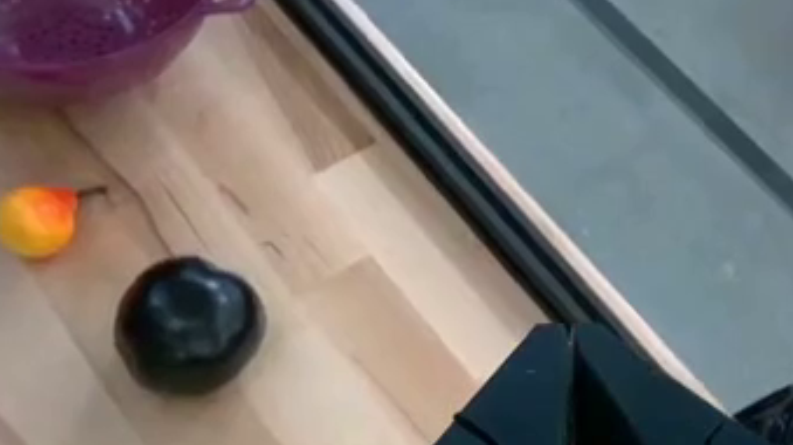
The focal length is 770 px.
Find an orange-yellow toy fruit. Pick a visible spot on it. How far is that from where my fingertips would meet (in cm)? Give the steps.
Where the fingertips would meet: pixel (587, 364), depth ≈ 10.9 cm
Orange-yellow toy fruit: pixel (36, 207), depth ≈ 32.4 cm
Ahead = object depth - fingertip depth = 32.4 - 10.9 = 21.5 cm
Right of the fingertips ≈ -21.4 cm
Down from the fingertips ≈ -3.0 cm
Distance = √(ahead² + right² + down²) = √(21.5² + (-21.4)² + (-3.0)²) = 30.5 cm
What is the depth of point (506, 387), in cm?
8.3
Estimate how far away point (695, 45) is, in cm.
187.8
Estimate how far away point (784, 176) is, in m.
1.728
